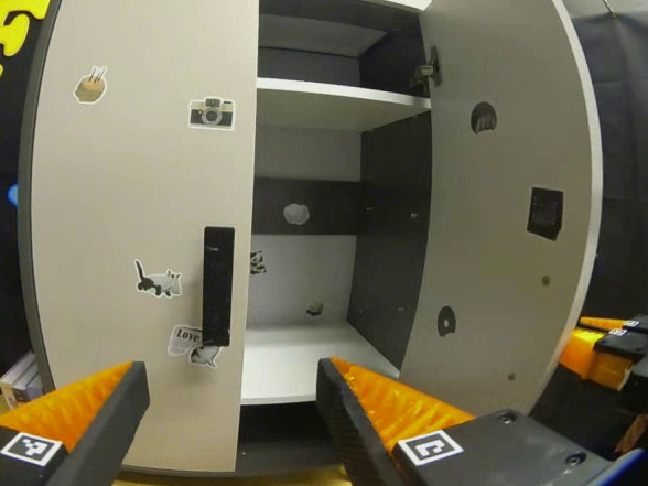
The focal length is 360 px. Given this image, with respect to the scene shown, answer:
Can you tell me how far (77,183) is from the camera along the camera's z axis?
307mm

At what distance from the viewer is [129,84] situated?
30.4 centimetres

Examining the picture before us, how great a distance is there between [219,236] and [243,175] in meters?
0.081

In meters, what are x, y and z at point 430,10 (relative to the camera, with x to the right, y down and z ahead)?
(0.172, -0.347, 0.377)

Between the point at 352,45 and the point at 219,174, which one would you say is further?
the point at 352,45

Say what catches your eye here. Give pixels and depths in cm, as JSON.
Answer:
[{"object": "cat", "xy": [154, 287], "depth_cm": 35.9}]

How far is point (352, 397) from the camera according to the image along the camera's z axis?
12.5 cm

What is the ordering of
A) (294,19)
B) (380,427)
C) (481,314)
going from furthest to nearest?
(294,19), (481,314), (380,427)

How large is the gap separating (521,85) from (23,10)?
3.424 ft

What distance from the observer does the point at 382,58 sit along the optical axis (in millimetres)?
561

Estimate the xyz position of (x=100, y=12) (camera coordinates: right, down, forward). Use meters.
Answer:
(-0.243, -0.303, 0.268)

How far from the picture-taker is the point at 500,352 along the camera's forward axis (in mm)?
323

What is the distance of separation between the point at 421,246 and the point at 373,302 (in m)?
0.203

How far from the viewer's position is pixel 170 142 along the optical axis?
1.092ft

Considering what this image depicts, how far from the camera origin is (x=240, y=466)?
49.4 cm

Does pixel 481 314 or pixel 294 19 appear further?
pixel 294 19

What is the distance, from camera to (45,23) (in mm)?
242

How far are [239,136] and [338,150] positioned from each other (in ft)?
1.276
